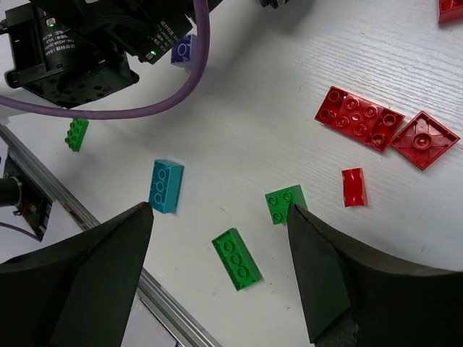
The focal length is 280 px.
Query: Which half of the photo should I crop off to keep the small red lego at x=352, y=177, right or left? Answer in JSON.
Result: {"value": "left"}
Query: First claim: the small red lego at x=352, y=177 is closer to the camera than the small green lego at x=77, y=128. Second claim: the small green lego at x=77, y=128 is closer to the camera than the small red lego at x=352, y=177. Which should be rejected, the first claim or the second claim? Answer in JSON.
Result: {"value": "the second claim"}
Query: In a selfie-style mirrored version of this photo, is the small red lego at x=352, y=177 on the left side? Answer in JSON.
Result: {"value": "yes"}
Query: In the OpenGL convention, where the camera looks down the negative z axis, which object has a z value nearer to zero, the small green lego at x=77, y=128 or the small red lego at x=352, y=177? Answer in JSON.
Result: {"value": "the small red lego"}
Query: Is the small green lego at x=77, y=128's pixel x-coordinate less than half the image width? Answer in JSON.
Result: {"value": "yes"}
